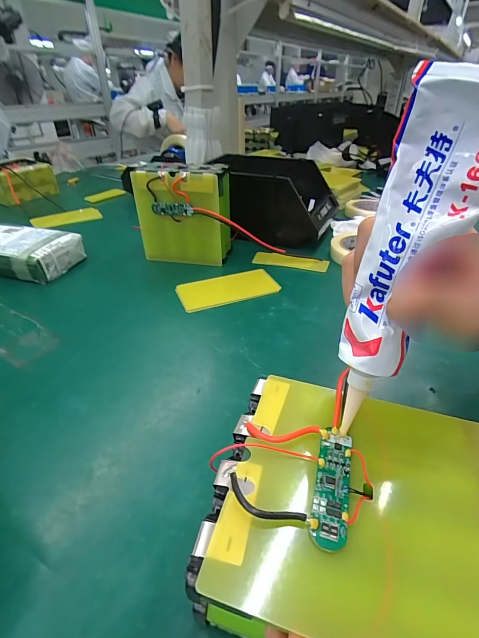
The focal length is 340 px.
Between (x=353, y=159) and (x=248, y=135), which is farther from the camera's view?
(x=248, y=135)

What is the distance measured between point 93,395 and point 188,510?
15.2 cm

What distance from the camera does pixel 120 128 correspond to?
1403 mm

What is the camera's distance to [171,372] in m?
0.356

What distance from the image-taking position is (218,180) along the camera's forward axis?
0.481 metres

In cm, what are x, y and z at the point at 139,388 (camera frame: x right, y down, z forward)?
(-10.0, 6.9, 33.9)

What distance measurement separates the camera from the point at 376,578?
0.152 metres

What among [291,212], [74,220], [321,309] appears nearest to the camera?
[321,309]

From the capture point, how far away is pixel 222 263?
554mm

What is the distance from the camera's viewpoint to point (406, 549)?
16.1 centimetres

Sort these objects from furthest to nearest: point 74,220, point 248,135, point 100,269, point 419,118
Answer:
point 248,135, point 74,220, point 100,269, point 419,118

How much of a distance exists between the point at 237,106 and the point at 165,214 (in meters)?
0.393

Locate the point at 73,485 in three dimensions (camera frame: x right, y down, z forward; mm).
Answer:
(-126, 126, 257)

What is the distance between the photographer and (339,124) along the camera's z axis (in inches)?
69.69

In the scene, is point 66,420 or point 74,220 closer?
point 66,420

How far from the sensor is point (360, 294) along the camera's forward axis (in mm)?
169

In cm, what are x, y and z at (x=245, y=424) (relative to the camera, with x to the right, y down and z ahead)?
(0.4, 6.6, 21.3)

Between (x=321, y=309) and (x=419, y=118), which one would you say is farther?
(x=321, y=309)

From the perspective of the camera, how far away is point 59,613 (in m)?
0.196

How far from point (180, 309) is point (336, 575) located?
0.351 meters

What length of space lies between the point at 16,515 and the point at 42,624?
76mm

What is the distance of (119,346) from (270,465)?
0.261 m

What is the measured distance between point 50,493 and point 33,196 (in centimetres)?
80.9
